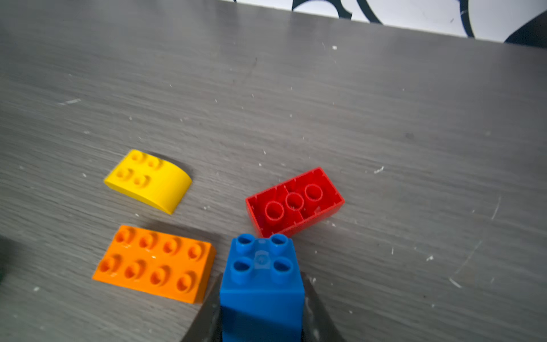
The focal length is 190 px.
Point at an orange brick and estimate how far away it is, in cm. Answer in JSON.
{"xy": [154, 262], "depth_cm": 11.1}
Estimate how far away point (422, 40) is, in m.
0.299
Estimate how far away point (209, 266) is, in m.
0.121
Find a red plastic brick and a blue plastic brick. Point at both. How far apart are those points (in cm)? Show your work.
Red plastic brick: pixel (289, 207), depth ~ 12.6 cm
Blue plastic brick: pixel (263, 286), depth ~ 6.8 cm
Offset in the image plane ~ 2.4 cm
Depth offset = 12.6 - 6.8 = 5.8 cm
Straight-line distance = sqrt(offset in the image plane**2 + depth offset**2) = sqrt(2.4**2 + 5.8**2) = 6.3 cm
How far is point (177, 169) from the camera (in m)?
0.151
